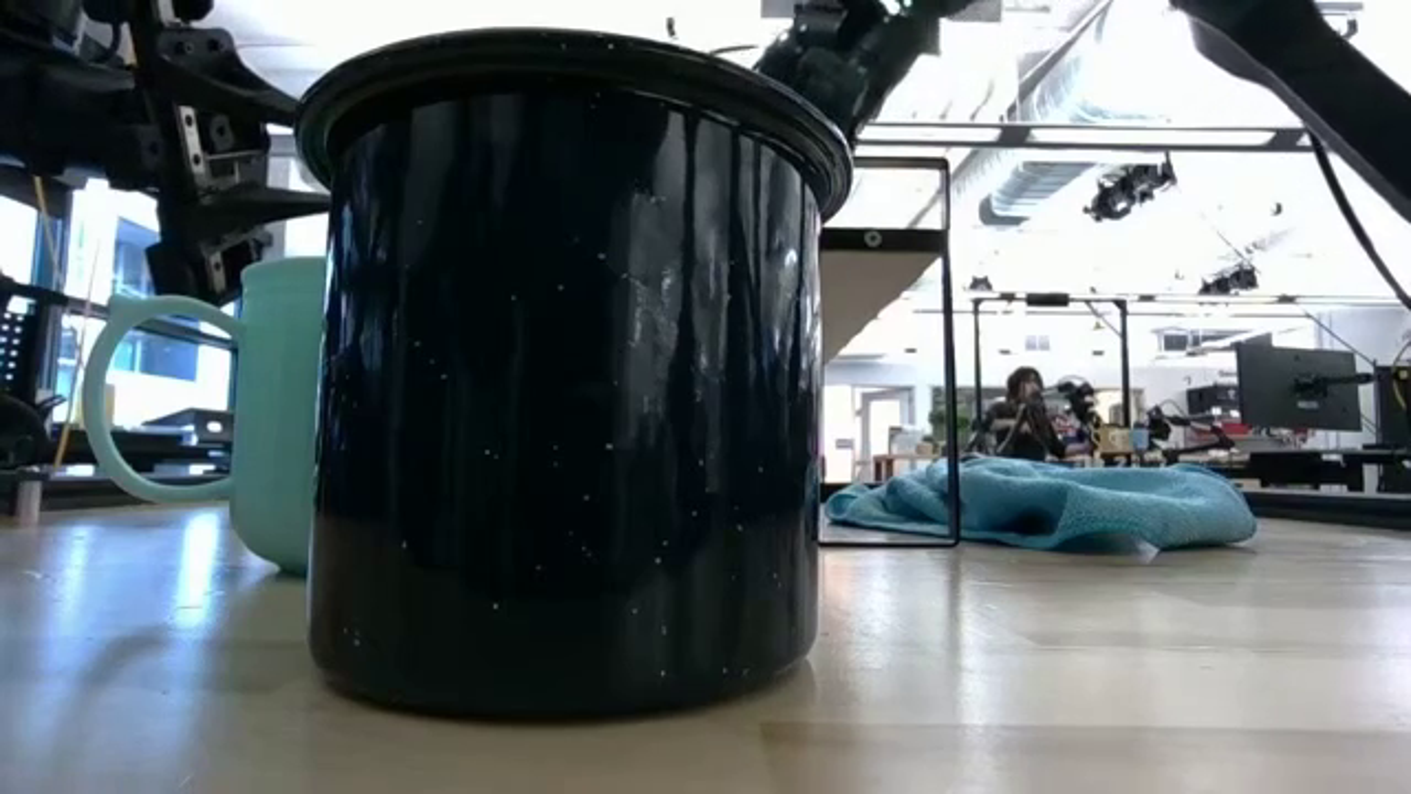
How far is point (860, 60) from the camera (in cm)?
63.8
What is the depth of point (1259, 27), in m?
0.46
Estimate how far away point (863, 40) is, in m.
0.65
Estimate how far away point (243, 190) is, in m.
0.39
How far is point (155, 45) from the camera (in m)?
0.33
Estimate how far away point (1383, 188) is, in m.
0.43
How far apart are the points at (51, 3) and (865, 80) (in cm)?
50.5
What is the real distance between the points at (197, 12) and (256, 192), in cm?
9.1
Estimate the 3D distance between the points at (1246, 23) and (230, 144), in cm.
63.9
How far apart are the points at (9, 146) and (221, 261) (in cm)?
10.3
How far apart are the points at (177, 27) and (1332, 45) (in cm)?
65.2
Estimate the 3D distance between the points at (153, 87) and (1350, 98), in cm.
66.9
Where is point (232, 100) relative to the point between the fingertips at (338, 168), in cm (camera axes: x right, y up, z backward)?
-3.4, 2.2, 3.4
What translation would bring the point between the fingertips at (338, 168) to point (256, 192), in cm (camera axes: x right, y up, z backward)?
-5.1, -0.9, -1.2
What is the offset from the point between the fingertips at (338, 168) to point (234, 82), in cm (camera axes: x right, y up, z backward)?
-4.6, 4.0, 1.3
